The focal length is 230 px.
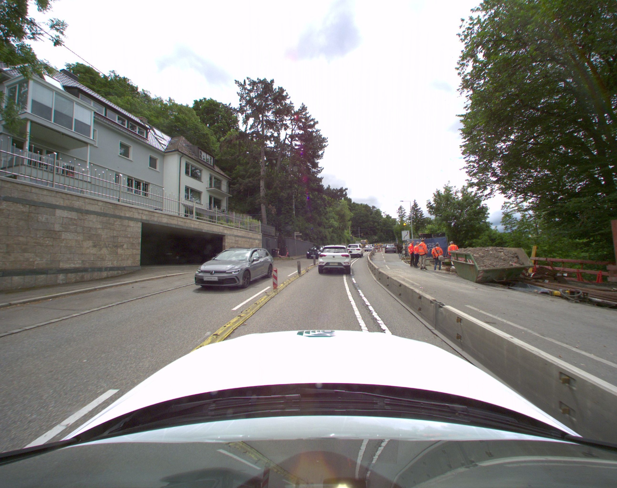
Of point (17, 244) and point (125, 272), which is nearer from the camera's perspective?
point (17, 244)

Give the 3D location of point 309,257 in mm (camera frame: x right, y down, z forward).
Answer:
(-410, 1704, 25932)

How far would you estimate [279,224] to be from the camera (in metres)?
36.1

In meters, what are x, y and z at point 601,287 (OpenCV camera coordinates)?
(9.19, 1.41, 7.36)

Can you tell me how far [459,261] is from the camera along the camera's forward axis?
11.1m

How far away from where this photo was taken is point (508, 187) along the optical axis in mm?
14991

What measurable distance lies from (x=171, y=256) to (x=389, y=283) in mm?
17488

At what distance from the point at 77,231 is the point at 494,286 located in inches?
621

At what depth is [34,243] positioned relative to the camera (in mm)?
7462

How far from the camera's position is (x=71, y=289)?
712cm

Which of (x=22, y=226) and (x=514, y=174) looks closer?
(x=22, y=226)

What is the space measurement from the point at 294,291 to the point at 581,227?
1205cm

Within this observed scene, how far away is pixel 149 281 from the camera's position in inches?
364

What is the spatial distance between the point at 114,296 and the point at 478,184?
18185 millimetres

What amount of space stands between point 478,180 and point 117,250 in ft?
66.8

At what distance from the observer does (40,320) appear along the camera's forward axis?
4.63 metres

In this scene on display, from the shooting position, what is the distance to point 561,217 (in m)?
10.6

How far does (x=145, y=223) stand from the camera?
1154 centimetres

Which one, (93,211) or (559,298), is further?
(93,211)

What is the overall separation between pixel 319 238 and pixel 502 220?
26.7 m

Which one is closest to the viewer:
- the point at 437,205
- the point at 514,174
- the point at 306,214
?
the point at 514,174

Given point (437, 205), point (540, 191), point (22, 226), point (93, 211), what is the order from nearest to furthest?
point (22, 226) → point (93, 211) → point (540, 191) → point (437, 205)

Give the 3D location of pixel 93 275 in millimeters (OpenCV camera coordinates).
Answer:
(-8491, 1250, 8931)
